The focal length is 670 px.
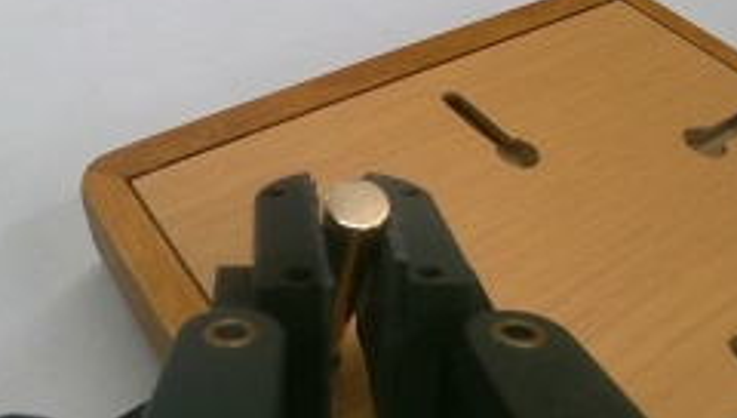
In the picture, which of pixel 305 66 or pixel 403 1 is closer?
pixel 305 66

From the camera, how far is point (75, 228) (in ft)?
0.49

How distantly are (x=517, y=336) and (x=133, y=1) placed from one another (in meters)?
0.17

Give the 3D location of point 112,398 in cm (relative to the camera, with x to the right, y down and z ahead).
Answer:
(-5.2, 3.8, 12.8)

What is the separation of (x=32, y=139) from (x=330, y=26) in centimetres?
9.6

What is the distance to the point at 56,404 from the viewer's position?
0.409 ft

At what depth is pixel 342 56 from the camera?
0.20 meters

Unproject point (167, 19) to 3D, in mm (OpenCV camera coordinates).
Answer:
(-61, -57, 201)

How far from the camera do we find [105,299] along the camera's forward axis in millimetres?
141

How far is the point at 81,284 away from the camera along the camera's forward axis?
0.14 metres

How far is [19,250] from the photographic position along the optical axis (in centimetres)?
14.4

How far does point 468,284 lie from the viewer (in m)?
0.09

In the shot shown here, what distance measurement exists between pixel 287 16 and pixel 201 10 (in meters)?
0.03

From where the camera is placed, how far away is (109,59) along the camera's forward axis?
0.19 m

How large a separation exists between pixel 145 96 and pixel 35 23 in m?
0.05

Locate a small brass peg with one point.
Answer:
(351,219)
